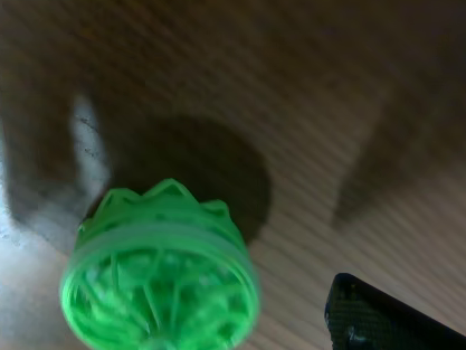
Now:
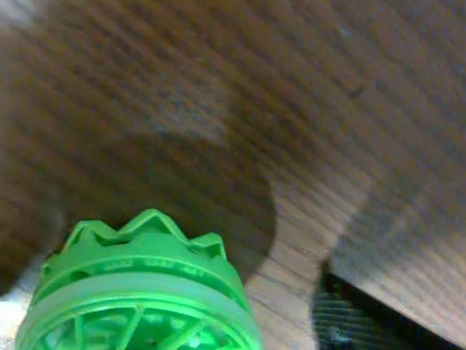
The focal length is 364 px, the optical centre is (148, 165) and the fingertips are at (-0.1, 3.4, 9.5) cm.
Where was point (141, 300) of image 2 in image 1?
[162, 239]
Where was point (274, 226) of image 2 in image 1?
[269, 195]
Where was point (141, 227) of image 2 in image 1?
[161, 192]
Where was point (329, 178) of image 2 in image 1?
[316, 155]
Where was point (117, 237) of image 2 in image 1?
[142, 199]
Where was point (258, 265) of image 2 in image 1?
[258, 230]
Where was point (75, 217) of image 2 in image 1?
[108, 187]
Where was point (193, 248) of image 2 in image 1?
[204, 210]
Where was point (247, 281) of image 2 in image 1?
[249, 244]
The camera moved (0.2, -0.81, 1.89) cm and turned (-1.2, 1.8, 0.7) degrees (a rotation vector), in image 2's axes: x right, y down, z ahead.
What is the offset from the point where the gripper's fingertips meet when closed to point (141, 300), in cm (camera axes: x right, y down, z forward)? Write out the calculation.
Match in image 1: (162, 239)
Lens distortion: small
With the camera's turn undone = (162, 239) rotated by (1.2, -1.8, -0.7) degrees = (151, 231)
Disparity in y = 231 - 300 = -69 px
Pixels from centre = 231 - 165 = 66 px
Depth = (focal length * move down - pixels from centre * move ahead) / disparity = (364 * (-0.81) - 66 * 1.89) / (-69) = (-294.84 - 124.74) / (-69) = -419.58 / (-69) = 6.1 cm
Right of the camera = (x - centre x) * depth / focal length = (141 - 148) * 6.1 / 364 = -0.1 cm
Down from the camera = (y - centre y) * depth / focal length = (300 - 165) * 6.1 / 364 = 2.3 cm
Offset = (right, down, depth) - fingertips = (-0.1, 2.3, 6.1) - (-0.1, 3.4, 9.5) = (0.0, -1.1, -3.4) cm
Between the fingers? no
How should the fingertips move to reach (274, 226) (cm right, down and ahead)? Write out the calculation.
Match in image 1: (269, 195)
Lens distortion: small
With the camera's turn undone = (269, 195) rotated by (1.2, -1.8, -0.7) degrees = (257, 186)
Disparity in y = 186 - 226 = -40 px
Pixels from centre = 186 - 165 = 21 px
Depth = (focal length * move down - pixels from centre * move ahead) / disparity = (364 * (-0.81) - 21 * 1.89) / (-40) = (-294.84 - 39.69) / (-40) = -334.53 / (-40) = 8.4 cm
Right of the camera = (x - centre x) * depth / focal length = (274 - 148) * 8.4 / 364 = 2.9 cm
Down from the camera = (y - centre y) * depth / focal length = (226 - 165) * 8.4 / 364 = 1.4 cm
Offset = (right, down, depth) - fingertips = (2.9, 1.4, 8.4) - (-0.1, 3.4, 9.5) = (3.0, -2.0, -1.1) cm
Between the fingers? no
